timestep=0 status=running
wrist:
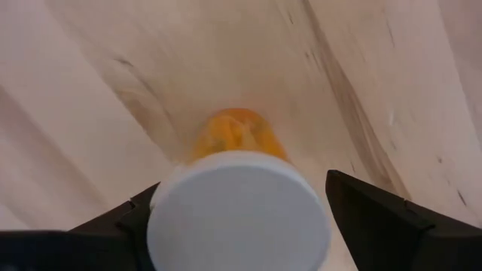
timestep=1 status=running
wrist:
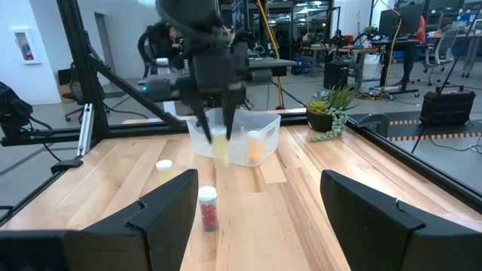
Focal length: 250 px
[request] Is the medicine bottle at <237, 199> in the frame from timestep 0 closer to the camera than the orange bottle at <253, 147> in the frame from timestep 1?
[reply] yes
